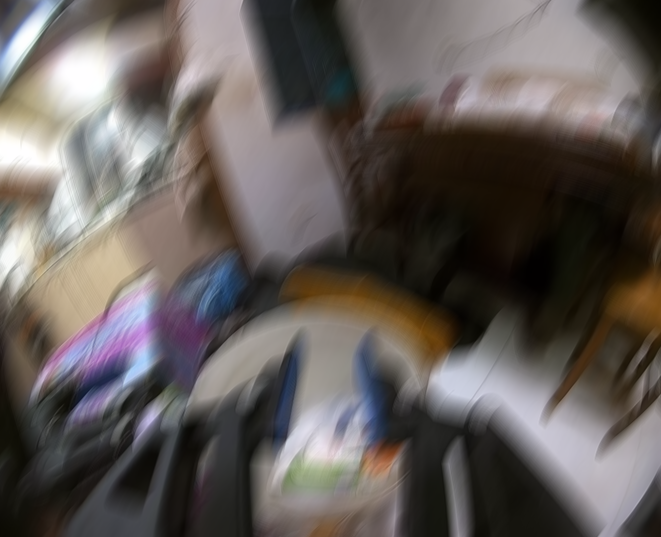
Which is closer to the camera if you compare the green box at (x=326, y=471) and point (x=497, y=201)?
green box at (x=326, y=471)

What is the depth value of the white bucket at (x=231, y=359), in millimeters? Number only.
293

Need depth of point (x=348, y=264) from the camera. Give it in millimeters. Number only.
1235

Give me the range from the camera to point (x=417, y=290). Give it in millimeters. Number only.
938

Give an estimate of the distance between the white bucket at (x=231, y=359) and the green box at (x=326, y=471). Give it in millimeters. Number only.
215

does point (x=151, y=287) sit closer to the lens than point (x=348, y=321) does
no

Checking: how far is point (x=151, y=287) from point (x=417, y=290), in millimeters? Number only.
2401

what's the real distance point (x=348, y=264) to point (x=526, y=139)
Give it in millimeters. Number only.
1011

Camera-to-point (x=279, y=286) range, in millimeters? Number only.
1127

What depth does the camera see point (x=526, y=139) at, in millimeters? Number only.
256

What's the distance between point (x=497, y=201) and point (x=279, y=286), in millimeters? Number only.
922

